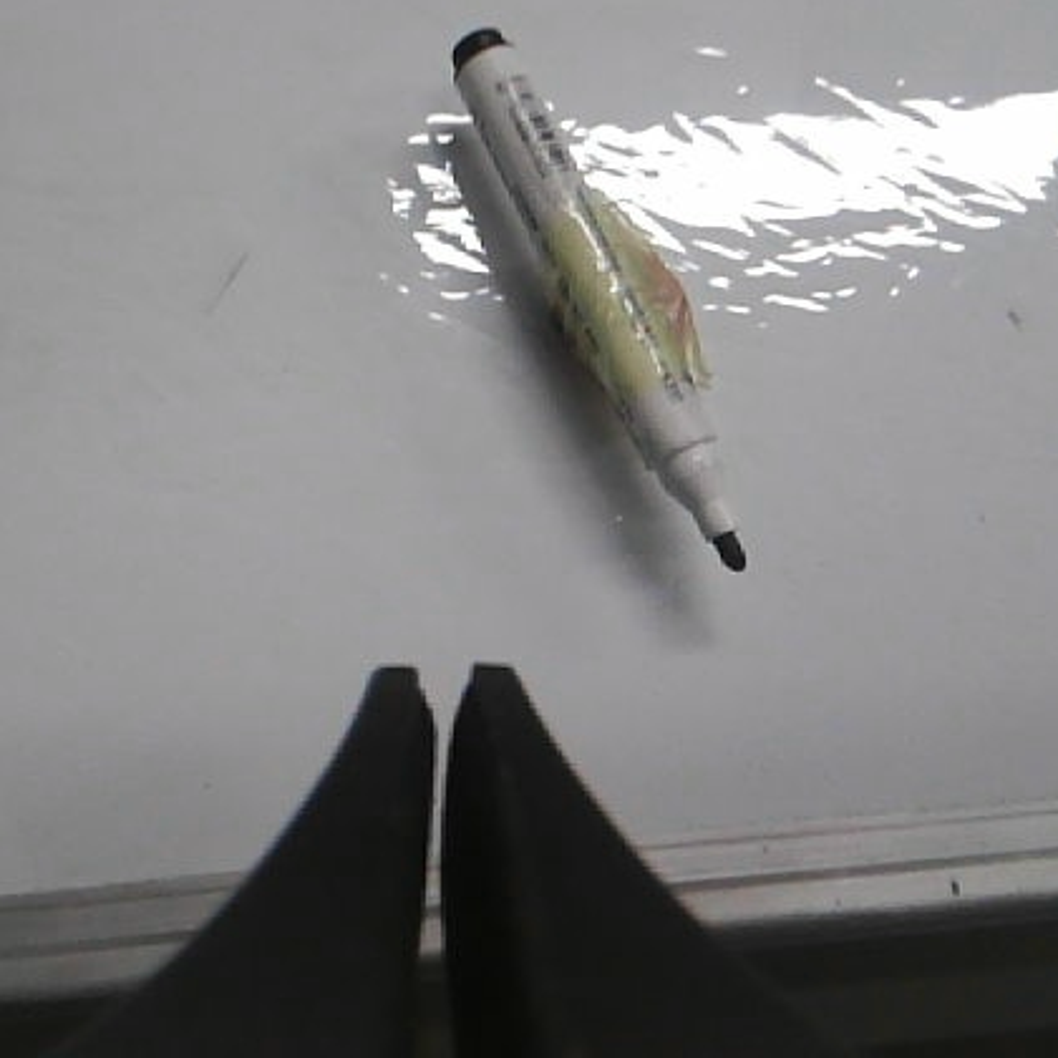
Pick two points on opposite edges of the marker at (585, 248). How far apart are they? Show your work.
Real size: about 10.7 cm
Edges: (457, 44), (711, 450)
Size in the image = sqrt((711 - 457)^2 + (450 - 44)^2) = 479 px
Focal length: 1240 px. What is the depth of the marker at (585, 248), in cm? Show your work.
Depth = focal length * real size / size in the image = 1240 * 10.7 / 479 = 27.7 cm
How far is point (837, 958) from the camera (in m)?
0.240
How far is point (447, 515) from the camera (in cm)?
26.5
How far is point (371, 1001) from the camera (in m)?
0.064
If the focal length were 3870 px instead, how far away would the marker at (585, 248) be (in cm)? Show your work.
Depth = focal length * real size / size in the image = 3870 * 10.7 / 479 = 86.4 cm
